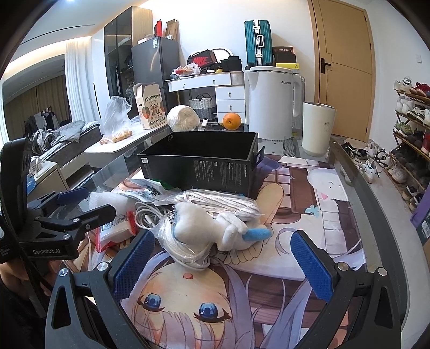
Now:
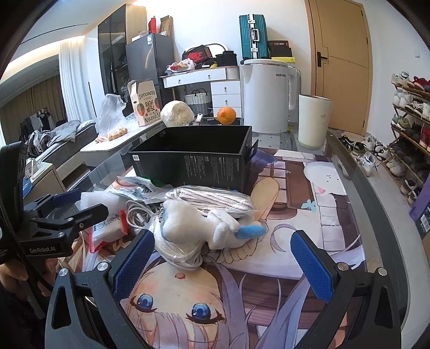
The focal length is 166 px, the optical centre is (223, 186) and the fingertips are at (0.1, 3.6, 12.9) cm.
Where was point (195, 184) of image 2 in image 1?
[203, 188]
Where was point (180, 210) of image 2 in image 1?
[192, 213]
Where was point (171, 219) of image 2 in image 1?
[183, 220]
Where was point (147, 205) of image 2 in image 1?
[156, 207]
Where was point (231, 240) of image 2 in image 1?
[238, 242]
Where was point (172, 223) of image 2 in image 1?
[184, 225]
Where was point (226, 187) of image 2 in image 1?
[233, 192]
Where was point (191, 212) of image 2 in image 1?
[202, 215]
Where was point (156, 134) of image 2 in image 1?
[164, 138]
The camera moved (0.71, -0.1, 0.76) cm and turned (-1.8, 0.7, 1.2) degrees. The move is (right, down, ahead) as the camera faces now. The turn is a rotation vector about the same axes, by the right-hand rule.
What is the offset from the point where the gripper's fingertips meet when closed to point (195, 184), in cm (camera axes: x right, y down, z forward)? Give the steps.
Same point in image 1: (203, 188)
Lens distortion: small
Without the rotation = (203, 188) rotated by (1.8, -0.7, -1.2) degrees = (201, 183)
Parallax in x = 201 - 195 = 6 px, too small to triangulate
Depth ≈ 23.5 cm
Right of the camera = (x - centre x) * depth / focal length = (195 - 223) * 23.5 / 166 = -4.0 cm
Down from the camera = (y - centre y) * depth / focal length = (184 - 186) * 23.5 / 166 = -0.3 cm
From the fingertips = (right, down, depth) - fingertips = (-4.0, -0.3, 23.5) - (0.1, 3.6, 12.9) = (-4.1, -3.9, 10.6) cm
Between the fingers? no
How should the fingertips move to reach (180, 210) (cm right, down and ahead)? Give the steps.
Same point in image 1: (192, 213)
Lens distortion: small
Without the rotation = (192, 213) rotated by (1.8, -0.7, -1.2) degrees = (191, 208)
Parallax in x = 191 - 180 = 11 px
Pixels from centre = 191 - 223 = -32 px
Depth = (focal length * move right - pixels from centre * move ahead) / parallax = (166 * 0.71 - (-32) * 0.76) / 11 = (117.86 - (-24.32)) / 11 = 142.18 / 11 = 12.9 cm
Right of the camera = (x - centre x) * depth / focal length = (180 - 223) * 12.9 / 166 = -3.3 cm
Down from the camera = (y - centre y) * depth / focal length = (210 - 186) * 12.9 / 166 = 1.9 cm
From the fingertips = (right, down, depth) - fingertips = (-3.3, 1.9, 12.9) - (0.1, 3.6, 12.9) = (-3.4, -1.7, 0.0) cm
Between the fingers? maybe
